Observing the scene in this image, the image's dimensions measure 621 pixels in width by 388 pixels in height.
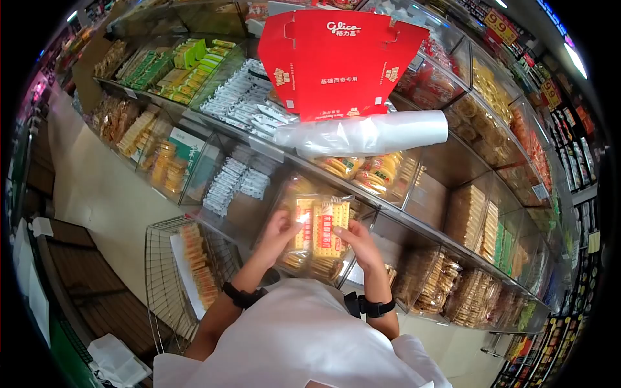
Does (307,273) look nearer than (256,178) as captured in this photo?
Yes

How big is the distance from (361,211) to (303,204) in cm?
33.4

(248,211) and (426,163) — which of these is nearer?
(426,163)

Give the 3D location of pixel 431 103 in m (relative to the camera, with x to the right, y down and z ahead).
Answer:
(0.322, -0.251, 0.410)

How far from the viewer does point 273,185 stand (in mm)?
804

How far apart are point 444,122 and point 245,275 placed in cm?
52.8

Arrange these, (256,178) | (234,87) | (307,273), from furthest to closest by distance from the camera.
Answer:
(256,178)
(307,273)
(234,87)

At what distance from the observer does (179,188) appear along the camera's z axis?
0.672 metres

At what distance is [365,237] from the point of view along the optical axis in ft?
1.204

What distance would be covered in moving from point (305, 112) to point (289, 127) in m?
0.066

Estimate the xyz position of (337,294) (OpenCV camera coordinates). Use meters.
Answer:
(0.072, 0.243, 0.459)

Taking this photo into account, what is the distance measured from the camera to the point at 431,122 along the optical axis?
35.2 centimetres

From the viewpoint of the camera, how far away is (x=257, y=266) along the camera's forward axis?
1.161 feet

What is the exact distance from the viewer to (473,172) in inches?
21.54

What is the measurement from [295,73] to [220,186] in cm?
55.7

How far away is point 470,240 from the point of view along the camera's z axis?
48.4 cm

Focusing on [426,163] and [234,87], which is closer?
[234,87]

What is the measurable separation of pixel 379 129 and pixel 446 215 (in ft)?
1.570

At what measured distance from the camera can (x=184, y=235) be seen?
770mm

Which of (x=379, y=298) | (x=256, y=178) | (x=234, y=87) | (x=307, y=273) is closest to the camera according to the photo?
(x=379, y=298)

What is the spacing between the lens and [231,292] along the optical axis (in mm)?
324

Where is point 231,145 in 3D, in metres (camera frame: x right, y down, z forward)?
(-0.319, -0.217, 0.756)

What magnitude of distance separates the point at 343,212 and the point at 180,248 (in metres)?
0.806
